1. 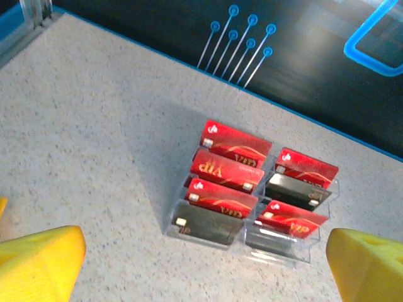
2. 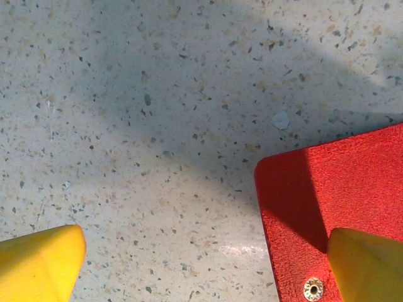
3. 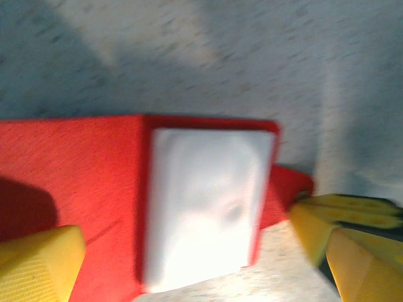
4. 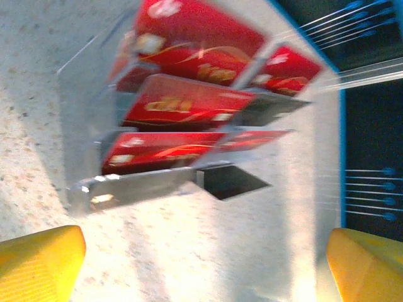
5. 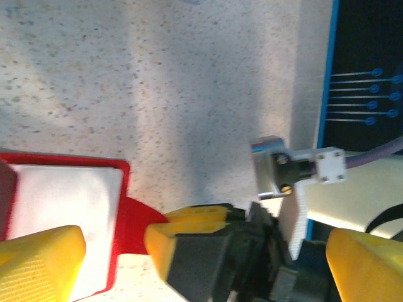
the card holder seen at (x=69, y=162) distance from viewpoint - 0.167 m.
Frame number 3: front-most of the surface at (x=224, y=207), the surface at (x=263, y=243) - The surface at (x=224, y=207).
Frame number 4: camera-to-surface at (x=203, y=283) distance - 0.258 m.
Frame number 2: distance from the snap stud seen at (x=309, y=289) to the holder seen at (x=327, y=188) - 0.041 m.
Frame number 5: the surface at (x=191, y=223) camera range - 0.184 m.
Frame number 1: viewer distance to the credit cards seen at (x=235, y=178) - 0.297 m.
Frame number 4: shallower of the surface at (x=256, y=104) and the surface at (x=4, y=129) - The surface at (x=4, y=129).
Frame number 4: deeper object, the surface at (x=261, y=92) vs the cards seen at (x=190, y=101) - The surface at (x=261, y=92).
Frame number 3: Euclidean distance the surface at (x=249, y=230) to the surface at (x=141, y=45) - 0.129 m.
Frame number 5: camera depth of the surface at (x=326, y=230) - 0.617 m.
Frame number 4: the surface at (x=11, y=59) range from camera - 0.148 m.
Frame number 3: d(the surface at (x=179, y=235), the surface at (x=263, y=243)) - 0.077 m.
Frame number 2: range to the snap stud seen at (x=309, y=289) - 0.096 m.
